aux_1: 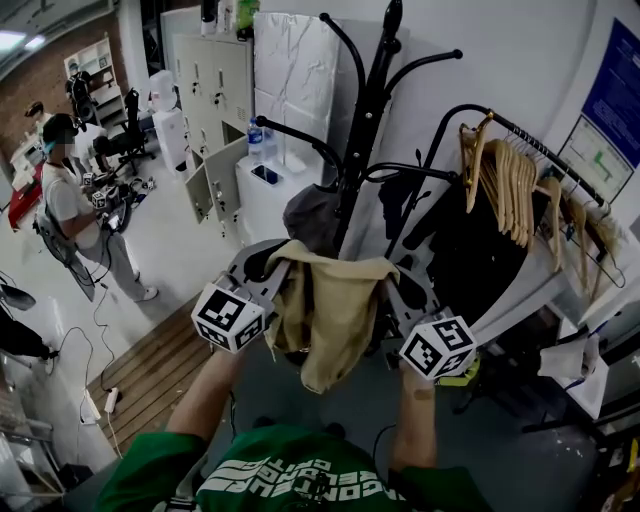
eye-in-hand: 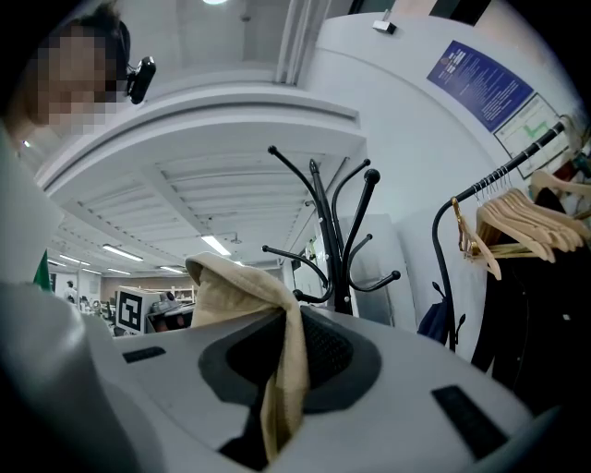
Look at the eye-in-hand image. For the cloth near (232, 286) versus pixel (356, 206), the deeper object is pixel (356, 206).
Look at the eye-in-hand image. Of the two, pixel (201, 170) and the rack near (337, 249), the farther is pixel (201, 170).
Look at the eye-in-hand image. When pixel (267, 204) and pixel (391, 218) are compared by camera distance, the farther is pixel (267, 204).
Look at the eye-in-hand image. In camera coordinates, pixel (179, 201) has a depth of 1504 millimetres.
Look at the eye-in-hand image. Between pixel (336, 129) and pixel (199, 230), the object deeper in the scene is pixel (199, 230).
